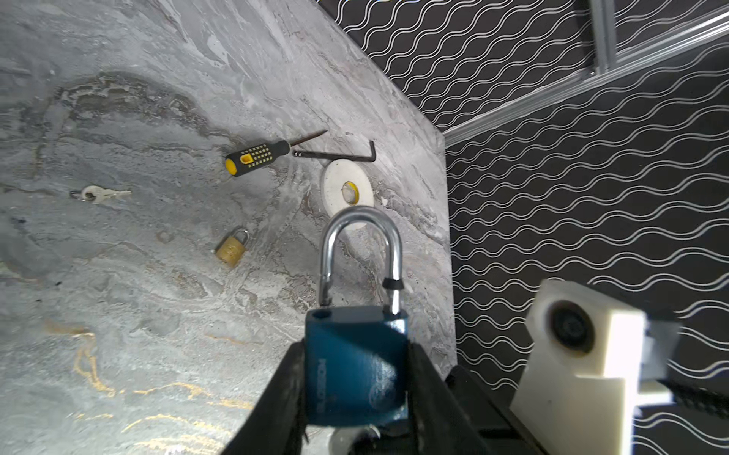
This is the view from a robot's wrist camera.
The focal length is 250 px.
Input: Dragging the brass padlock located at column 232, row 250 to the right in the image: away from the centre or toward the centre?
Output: Toward the centre.
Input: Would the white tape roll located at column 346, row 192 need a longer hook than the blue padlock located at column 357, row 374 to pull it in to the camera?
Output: Yes.
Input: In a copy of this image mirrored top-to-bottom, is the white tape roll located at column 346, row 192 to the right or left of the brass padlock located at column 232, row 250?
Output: Right.
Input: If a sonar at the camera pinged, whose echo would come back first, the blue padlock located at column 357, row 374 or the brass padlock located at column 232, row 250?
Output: The blue padlock.
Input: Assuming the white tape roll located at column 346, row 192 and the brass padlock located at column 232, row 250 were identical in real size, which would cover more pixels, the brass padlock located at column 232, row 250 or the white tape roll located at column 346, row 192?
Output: The brass padlock.
